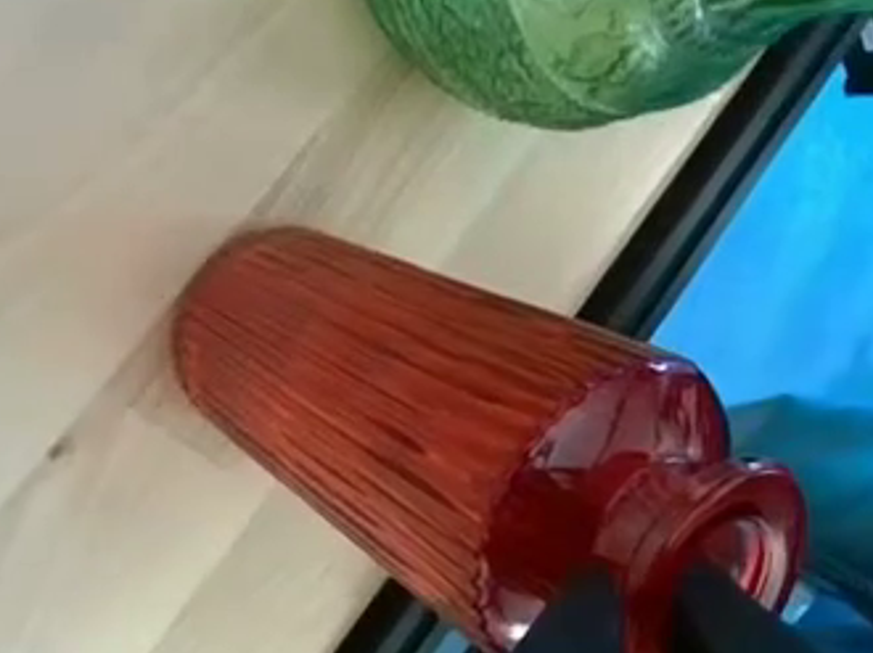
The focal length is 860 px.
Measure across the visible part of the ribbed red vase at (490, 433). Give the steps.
Real span ≈ 5.0 cm
Edges: (431, 607), (534, 306)
Apparent span = √((534 − 431)² + (607 − 306)²) = 318 px
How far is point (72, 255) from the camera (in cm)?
16.4
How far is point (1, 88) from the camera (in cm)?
14.9
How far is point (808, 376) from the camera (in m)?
1.707
